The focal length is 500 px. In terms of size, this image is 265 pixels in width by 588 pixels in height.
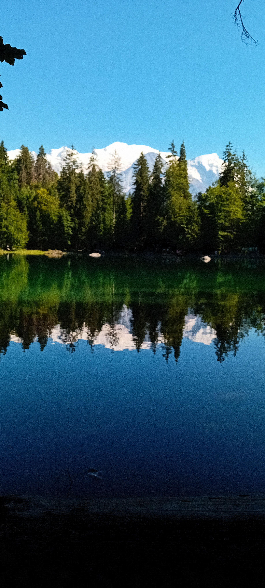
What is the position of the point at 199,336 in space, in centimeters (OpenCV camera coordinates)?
(226, 144, 1709)

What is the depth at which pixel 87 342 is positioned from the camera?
1555 centimetres

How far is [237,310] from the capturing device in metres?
23.6

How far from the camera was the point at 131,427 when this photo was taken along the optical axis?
27.4ft

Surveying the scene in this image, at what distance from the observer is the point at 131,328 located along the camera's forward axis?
60.0 ft

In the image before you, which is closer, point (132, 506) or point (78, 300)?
point (132, 506)

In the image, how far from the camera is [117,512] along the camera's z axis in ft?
13.9

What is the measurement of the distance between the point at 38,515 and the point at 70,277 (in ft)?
124

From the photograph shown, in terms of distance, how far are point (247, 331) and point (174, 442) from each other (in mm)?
11037

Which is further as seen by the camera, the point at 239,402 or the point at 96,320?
the point at 96,320

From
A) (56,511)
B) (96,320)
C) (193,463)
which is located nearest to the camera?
(56,511)

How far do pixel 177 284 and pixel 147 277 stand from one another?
6.50 metres

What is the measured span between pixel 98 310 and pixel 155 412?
1402 cm

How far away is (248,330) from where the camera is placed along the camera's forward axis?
18.5 meters

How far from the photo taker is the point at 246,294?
31.2 meters

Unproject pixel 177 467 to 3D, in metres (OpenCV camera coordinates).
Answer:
(0.60, 2.35, 6.81)

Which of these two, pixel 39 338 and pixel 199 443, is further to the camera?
pixel 39 338

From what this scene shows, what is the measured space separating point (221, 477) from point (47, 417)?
3.47 metres

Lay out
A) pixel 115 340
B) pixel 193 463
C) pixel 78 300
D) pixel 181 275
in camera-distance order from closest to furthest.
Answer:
1. pixel 193 463
2. pixel 115 340
3. pixel 78 300
4. pixel 181 275

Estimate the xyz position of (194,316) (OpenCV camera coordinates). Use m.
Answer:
(2.67, 0.96, 21.78)

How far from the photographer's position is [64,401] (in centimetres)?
971

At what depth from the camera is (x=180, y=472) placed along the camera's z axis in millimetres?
6684

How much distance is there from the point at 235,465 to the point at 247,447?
717 mm
